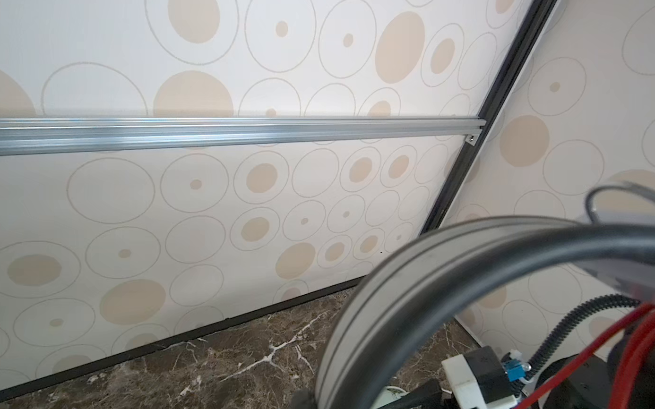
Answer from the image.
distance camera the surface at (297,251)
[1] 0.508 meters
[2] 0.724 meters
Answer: 2
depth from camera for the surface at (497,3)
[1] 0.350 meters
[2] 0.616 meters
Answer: 2
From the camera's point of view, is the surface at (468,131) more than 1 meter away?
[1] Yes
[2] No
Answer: 2
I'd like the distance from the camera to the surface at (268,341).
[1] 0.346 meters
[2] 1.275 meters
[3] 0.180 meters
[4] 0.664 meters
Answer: 4
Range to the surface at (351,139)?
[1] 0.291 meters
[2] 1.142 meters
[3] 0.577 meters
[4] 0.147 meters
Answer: 3
